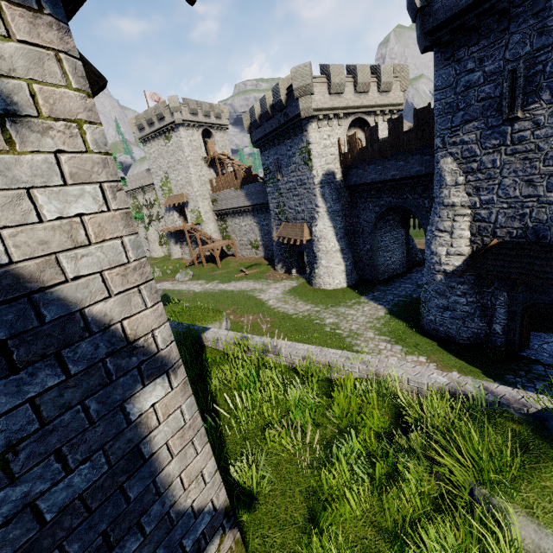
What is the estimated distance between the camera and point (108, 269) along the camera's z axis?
1897 millimetres

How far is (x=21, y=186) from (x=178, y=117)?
44311mm

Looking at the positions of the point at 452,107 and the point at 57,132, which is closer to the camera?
the point at 57,132

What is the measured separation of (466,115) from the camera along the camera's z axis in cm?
1193

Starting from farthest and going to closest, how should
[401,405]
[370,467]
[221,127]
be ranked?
[221,127] → [401,405] → [370,467]

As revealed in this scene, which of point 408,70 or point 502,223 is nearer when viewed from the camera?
point 502,223

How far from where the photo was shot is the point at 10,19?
1.47 m

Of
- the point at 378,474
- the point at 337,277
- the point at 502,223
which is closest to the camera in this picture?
the point at 378,474

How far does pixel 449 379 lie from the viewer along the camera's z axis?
5.54 meters

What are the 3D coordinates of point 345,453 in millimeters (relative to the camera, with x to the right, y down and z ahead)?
(1063, 2733, 4277)

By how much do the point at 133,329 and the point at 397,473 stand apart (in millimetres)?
4160

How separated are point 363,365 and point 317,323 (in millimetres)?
12693

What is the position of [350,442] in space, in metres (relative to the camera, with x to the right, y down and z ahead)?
(1.13, 2.53, 4.21)

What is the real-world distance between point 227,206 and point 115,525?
41316 millimetres

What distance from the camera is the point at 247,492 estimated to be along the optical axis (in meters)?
3.92

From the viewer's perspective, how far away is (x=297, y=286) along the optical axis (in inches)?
1057

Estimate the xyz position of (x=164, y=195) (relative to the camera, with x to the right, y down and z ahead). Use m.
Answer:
(-18.58, -13.41, 45.91)

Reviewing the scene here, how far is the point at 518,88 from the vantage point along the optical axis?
1012 cm

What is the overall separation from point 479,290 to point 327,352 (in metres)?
10.8

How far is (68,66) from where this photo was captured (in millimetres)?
1689

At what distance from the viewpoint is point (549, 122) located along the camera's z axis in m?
9.76

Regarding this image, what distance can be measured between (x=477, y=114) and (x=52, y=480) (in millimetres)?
16044

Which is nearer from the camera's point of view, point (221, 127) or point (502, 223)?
point (502, 223)
